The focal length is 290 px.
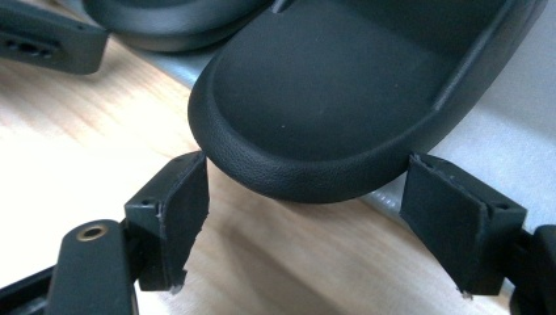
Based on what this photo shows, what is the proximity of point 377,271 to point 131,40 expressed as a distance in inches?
5.69

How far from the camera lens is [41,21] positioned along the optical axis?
0.357ft

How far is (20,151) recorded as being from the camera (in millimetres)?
129

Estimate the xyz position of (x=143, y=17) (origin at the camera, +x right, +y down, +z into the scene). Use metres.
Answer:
(-0.059, -0.062, 0.125)

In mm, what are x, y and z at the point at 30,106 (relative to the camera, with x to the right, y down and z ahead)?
(-123, -26, 141)

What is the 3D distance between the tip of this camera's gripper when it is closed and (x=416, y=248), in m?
0.054

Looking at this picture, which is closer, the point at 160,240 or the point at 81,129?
the point at 160,240

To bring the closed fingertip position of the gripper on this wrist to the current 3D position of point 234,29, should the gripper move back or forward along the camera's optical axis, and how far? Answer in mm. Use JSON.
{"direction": "forward", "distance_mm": 27}

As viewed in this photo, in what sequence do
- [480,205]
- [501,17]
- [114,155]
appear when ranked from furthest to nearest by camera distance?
[114,155] → [501,17] → [480,205]

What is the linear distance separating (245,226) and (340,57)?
0.078 m

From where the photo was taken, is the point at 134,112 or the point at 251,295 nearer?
the point at 251,295

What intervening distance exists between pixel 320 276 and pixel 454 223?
5.4 cm

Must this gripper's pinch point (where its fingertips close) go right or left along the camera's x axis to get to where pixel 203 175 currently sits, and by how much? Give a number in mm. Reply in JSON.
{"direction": "left", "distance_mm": 32}

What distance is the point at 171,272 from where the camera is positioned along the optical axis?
67 mm

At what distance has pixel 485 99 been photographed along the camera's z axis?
0.492ft

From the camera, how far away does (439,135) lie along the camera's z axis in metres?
0.093

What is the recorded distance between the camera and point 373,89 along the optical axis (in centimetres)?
10.2

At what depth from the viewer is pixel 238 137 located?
0.286 ft

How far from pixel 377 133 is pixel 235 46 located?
64mm

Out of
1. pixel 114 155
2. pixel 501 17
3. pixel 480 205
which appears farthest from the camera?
pixel 114 155

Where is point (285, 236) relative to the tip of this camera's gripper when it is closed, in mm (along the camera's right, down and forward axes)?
(-6, 23, 2)

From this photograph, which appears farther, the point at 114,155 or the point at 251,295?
the point at 114,155

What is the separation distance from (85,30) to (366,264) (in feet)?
0.491

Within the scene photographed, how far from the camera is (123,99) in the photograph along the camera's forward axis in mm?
145

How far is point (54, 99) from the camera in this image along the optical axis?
0.144 m

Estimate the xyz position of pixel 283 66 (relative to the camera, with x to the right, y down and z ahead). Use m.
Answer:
(0.003, -0.035, 0.109)

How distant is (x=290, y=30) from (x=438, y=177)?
8.3 centimetres
